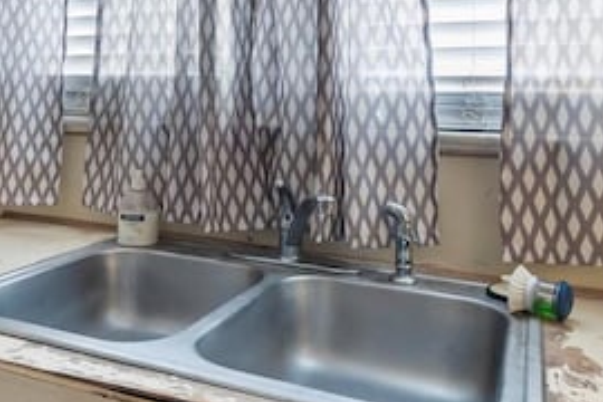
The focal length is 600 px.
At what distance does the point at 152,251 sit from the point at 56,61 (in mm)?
552

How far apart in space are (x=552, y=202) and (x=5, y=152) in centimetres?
127

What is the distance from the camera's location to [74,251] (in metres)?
1.32

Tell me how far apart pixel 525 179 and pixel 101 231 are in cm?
100

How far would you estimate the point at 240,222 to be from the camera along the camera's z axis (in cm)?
129

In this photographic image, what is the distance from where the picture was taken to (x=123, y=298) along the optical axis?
134 centimetres

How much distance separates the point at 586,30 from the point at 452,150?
32 centimetres

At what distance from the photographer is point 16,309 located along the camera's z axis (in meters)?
1.13

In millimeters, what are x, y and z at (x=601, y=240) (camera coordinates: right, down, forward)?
(494, 54, 1072)

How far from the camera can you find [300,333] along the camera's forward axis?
1.20m

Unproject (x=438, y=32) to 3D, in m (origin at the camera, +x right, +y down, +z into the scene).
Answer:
(0.27, -0.34, 1.20)

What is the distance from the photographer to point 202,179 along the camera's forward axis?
1.31 metres

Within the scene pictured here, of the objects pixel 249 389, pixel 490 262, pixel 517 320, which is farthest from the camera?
pixel 490 262

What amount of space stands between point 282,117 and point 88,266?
0.54 metres

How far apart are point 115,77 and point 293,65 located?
0.47 m

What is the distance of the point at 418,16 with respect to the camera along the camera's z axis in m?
1.11

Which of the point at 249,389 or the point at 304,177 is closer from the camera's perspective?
the point at 249,389

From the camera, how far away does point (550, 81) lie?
41.3 inches

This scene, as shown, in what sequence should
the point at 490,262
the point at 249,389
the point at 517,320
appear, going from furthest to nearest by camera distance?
the point at 490,262, the point at 517,320, the point at 249,389

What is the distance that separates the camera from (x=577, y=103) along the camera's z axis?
41.0 inches

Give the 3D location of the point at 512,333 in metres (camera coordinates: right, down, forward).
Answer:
(0.31, 0.19, 0.97)

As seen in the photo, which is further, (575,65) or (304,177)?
(304,177)
